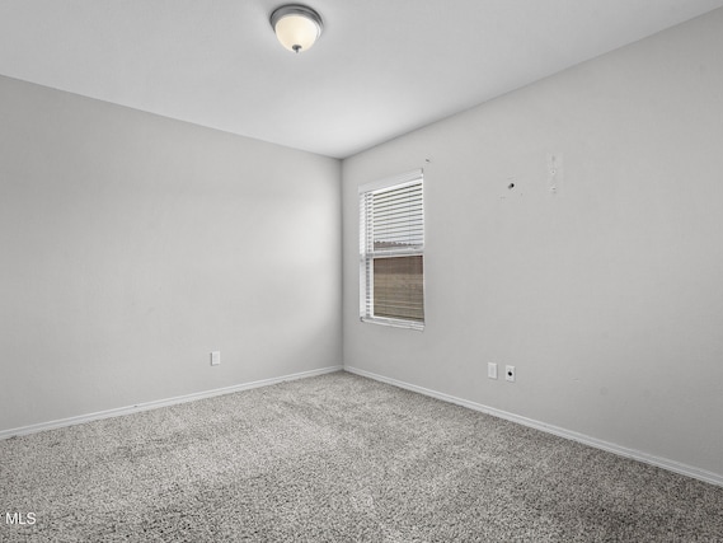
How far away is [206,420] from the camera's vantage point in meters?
3.01

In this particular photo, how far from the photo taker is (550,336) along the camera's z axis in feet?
9.12

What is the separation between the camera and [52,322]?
2.83 meters

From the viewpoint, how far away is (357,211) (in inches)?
174

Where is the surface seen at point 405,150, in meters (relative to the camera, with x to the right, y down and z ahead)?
(0.44, -1.21, 3.87)

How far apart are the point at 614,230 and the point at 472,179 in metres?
1.17

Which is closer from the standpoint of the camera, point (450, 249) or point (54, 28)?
point (54, 28)

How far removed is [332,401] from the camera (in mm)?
3463

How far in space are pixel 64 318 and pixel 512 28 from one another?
3.62 metres

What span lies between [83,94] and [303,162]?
203 centimetres

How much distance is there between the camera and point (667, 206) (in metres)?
2.26

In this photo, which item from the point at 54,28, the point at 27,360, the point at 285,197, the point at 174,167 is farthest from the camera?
the point at 285,197

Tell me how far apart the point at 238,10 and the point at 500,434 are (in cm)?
309

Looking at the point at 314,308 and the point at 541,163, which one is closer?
the point at 541,163

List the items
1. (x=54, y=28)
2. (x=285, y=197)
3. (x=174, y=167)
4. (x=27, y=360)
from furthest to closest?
(x=285, y=197) → (x=174, y=167) → (x=27, y=360) → (x=54, y=28)

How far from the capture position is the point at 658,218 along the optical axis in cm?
229

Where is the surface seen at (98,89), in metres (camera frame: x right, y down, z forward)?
(-1.97, -1.36, 2.86)

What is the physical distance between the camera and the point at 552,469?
2.23 m

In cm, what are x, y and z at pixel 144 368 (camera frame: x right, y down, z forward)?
(-184, 82, 324)

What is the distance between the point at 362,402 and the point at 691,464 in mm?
2210

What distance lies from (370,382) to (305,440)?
59.6 inches

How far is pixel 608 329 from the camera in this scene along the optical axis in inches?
98.4

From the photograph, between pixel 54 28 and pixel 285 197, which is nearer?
pixel 54 28
